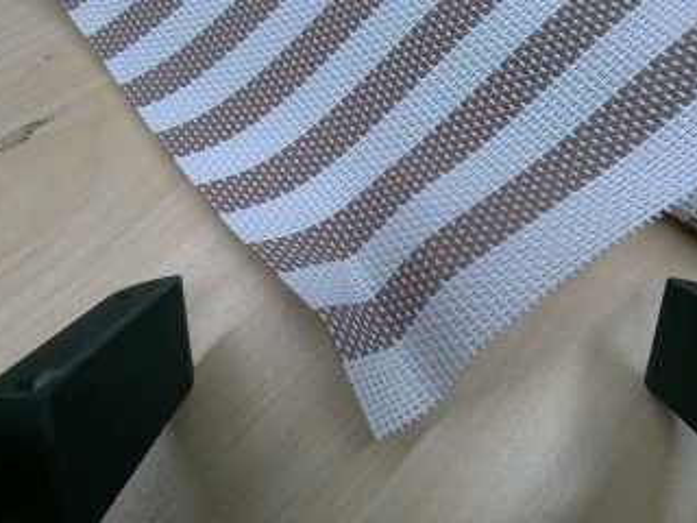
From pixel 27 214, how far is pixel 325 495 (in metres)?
0.10

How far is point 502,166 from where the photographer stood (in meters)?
0.10

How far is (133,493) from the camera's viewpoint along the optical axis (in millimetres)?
91

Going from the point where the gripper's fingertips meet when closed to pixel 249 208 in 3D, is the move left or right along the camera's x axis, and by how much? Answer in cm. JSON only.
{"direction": "left", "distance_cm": 4.1}

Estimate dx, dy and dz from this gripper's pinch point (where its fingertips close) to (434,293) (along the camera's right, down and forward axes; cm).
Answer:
(0.1, -0.1, -1.6)

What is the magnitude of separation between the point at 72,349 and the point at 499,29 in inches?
4.10

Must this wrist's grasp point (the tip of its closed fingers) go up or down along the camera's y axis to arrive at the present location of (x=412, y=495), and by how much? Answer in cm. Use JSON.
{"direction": "down", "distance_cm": 3.7}

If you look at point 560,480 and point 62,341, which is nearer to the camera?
point 62,341

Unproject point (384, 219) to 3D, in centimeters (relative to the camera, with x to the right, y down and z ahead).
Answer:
(0.8, -1.0, 10.9)

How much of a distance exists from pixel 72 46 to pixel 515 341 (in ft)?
0.50

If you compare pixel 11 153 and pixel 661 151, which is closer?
pixel 661 151

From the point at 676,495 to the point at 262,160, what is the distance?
0.379 ft

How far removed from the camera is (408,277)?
100mm

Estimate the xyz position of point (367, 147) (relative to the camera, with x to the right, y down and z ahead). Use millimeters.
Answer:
(5, -28, 116)

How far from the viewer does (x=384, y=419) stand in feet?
0.30

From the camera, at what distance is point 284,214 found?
11.6 centimetres

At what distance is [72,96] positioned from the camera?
0.455ft

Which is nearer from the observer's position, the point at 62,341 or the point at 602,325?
the point at 62,341

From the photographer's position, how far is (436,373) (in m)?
0.09

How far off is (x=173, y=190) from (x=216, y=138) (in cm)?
1.8

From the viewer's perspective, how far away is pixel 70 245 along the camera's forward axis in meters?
0.12

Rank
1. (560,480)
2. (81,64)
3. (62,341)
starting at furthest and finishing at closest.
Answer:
1. (81,64)
2. (560,480)
3. (62,341)

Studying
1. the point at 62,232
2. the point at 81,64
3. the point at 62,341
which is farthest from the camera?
the point at 81,64

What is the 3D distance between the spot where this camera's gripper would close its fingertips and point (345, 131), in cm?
4.4

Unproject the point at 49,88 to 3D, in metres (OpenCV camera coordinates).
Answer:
(-0.086, -0.050, 0.140)

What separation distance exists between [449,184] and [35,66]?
5.06 inches

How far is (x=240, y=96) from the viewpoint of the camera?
129mm
